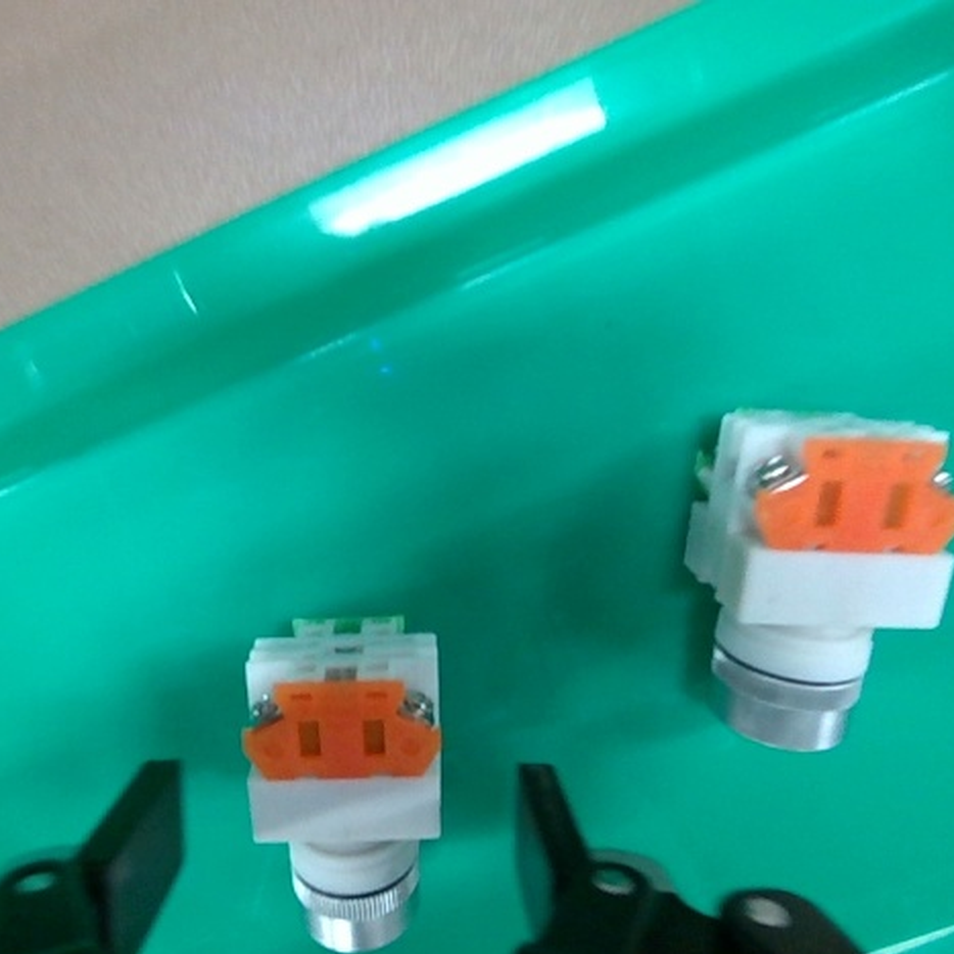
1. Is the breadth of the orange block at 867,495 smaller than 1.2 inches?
yes
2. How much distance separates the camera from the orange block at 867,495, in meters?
0.132
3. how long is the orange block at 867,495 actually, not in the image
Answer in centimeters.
3.3
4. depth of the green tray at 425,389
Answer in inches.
6.0
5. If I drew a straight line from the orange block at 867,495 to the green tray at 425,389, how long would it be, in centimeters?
7.9
